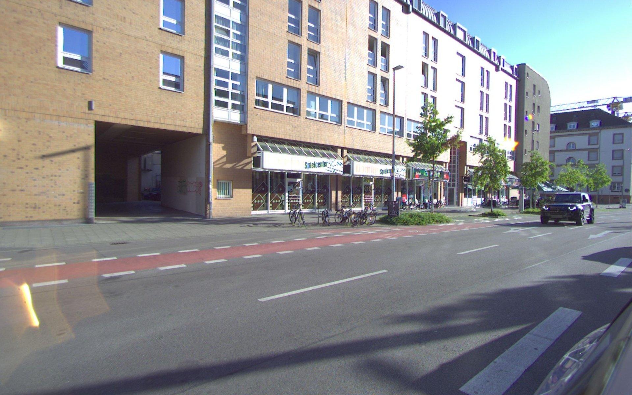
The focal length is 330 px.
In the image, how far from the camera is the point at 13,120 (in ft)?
40.8

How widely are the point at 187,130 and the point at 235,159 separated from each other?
333cm

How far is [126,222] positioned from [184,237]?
14.1 feet

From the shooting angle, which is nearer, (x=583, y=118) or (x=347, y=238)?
(x=347, y=238)

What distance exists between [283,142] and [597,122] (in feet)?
253

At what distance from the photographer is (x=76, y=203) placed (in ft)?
45.1

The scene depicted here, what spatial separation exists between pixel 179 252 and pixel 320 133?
1548 centimetres

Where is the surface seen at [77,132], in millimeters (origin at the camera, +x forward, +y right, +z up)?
(13708, -9816, 2481)

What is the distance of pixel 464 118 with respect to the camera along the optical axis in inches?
1427

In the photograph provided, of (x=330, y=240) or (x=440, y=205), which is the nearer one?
(x=330, y=240)

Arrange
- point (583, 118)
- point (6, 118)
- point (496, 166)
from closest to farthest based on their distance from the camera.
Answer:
point (6, 118) < point (496, 166) < point (583, 118)

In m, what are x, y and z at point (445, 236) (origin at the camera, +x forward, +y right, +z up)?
(12.23, 5.00, -1.55)

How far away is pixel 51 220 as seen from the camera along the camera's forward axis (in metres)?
13.2

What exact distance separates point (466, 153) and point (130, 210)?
33689 millimetres

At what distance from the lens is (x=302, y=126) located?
21399 mm

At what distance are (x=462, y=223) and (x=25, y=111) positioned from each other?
21035 mm

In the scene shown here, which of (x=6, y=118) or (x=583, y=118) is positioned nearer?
(x=6, y=118)

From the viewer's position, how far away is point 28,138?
1270cm

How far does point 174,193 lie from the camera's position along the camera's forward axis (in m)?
21.2

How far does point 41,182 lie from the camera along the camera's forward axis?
1298 cm

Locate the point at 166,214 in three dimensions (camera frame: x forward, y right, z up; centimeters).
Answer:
(1733, -772, -106)

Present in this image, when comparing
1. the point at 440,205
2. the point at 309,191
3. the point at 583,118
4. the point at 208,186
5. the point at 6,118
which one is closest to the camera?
the point at 6,118

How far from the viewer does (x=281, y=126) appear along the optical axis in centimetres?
2035
